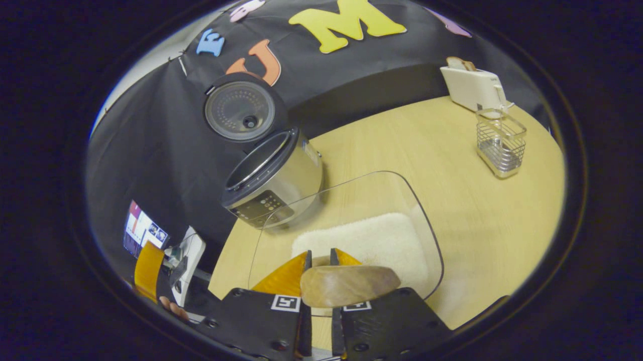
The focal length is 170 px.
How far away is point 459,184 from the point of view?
7.91 inches

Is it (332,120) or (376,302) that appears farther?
(332,120)

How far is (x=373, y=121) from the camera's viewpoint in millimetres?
521

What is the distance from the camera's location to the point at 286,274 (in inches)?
4.25

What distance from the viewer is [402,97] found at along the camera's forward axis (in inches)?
17.97

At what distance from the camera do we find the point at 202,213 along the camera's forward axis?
88.8cm

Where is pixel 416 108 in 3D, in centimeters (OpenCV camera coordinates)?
(34.3, -35.4, 43.4)

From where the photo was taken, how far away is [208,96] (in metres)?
0.27

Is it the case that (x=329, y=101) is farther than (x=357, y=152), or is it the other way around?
(x=329, y=101)

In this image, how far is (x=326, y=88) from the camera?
1.662ft

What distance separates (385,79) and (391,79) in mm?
21

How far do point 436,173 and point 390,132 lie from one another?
0.24 metres

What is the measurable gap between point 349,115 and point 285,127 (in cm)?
31.2

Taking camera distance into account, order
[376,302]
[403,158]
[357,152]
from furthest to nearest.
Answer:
[357,152], [403,158], [376,302]

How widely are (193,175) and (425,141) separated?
1.05 meters

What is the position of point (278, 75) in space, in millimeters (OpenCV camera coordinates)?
(-166, -548, 482)

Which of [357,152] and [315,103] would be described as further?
[315,103]

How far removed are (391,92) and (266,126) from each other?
1.532ft

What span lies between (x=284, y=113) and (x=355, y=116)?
333 millimetres

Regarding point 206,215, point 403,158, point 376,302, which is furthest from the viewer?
point 206,215

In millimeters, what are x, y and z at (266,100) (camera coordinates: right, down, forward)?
(-134, -278, 344)

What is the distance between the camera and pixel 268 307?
0.199 feet

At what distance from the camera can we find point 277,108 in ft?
1.21
